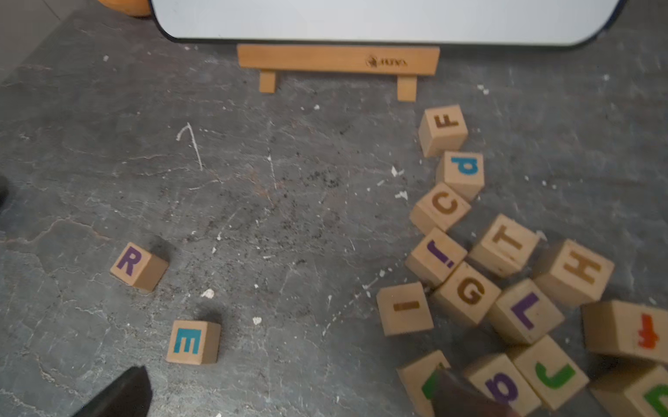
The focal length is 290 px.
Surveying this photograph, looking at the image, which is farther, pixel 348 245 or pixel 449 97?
pixel 449 97

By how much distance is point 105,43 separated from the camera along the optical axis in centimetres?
40.1

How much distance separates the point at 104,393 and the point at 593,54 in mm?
448

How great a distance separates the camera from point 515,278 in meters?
0.25

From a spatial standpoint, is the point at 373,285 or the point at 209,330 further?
the point at 373,285

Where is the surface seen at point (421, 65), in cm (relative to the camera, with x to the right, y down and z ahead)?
(7.4, -11.7, 27.3)

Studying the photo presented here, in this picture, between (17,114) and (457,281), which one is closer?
(457,281)

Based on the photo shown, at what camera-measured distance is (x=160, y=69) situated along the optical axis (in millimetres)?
369

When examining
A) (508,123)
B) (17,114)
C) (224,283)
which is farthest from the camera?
(17,114)

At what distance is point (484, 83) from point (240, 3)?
0.847 ft

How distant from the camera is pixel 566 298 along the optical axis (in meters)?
0.23

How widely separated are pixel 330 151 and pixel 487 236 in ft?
0.51

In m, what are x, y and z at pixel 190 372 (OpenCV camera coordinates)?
(-0.123, 0.130, 0.231)

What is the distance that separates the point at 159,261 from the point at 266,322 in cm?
11.4

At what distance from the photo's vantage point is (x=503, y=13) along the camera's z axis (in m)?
0.26

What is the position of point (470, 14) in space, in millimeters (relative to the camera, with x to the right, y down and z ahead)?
(110, -149, 261)

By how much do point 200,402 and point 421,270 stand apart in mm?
204

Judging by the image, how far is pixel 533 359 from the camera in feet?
0.66

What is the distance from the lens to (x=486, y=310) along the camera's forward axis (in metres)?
0.21

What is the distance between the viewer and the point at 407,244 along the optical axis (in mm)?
265

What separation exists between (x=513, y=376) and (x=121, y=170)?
402 millimetres

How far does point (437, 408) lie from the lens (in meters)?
0.10

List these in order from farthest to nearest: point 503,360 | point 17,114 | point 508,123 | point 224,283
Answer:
1. point 17,114
2. point 508,123
3. point 224,283
4. point 503,360
